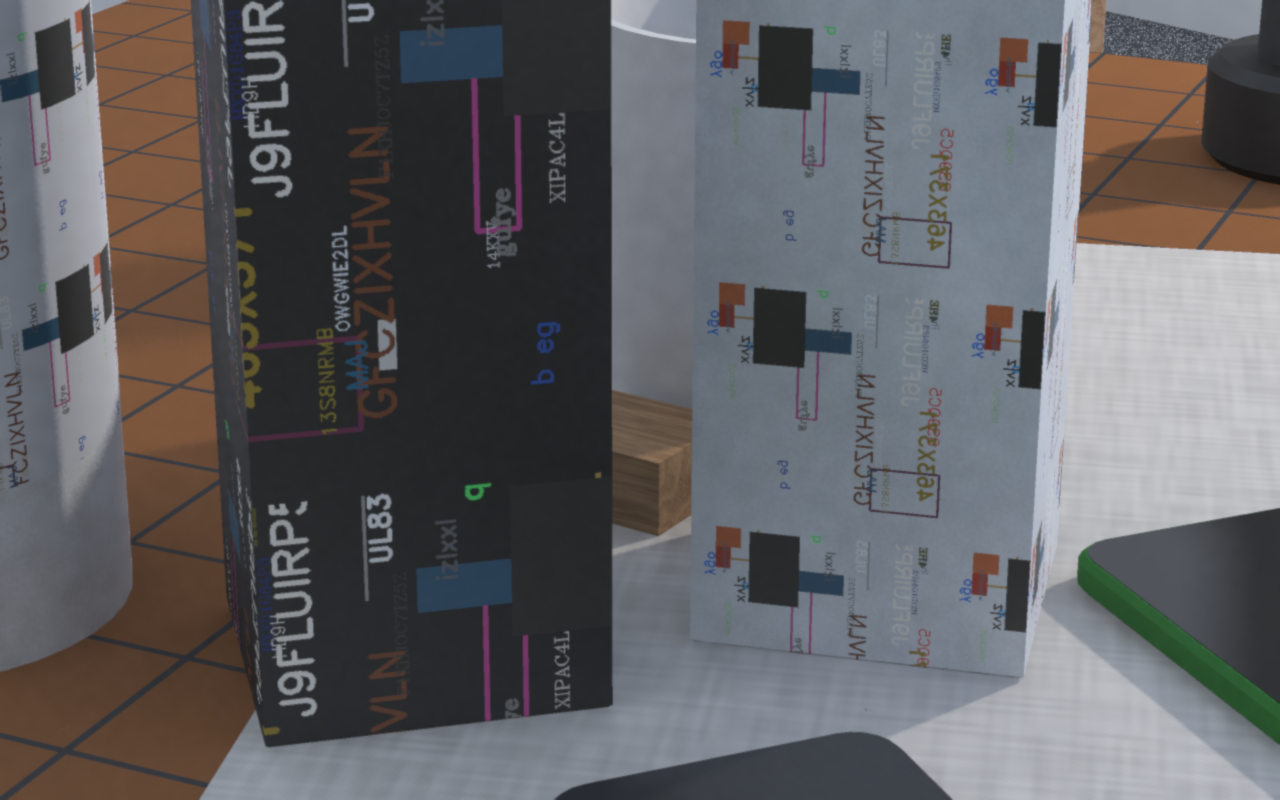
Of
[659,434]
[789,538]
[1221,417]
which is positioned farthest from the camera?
[1221,417]

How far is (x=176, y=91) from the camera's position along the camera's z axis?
0.98 meters

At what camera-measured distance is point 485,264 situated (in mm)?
510

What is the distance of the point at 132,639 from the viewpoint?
58.2 centimetres

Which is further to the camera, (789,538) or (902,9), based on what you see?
(789,538)

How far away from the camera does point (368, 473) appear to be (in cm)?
52.0

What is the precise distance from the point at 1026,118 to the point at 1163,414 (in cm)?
19.6

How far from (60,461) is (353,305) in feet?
0.31

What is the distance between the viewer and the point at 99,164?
56.8 centimetres

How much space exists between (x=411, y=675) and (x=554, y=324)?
7.7 cm

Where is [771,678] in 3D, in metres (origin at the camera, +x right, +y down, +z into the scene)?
(0.027, 0.057, 0.564)

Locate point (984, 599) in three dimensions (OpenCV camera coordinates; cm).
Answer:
(7.0, 4.1, 55.8)

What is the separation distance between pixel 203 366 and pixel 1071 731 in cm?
28.6

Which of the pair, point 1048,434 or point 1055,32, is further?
point 1048,434

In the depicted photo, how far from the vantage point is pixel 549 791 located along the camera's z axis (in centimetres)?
52.1

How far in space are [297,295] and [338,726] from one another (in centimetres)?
9.0

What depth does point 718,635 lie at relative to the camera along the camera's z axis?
57.6cm

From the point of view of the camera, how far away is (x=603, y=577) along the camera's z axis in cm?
54.0

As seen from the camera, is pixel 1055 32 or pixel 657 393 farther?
pixel 657 393

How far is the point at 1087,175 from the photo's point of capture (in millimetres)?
892

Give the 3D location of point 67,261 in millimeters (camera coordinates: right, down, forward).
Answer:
(-116, -28, 555)

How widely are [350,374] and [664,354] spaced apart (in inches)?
6.14

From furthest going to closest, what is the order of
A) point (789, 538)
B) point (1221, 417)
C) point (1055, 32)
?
1. point (1221, 417)
2. point (789, 538)
3. point (1055, 32)
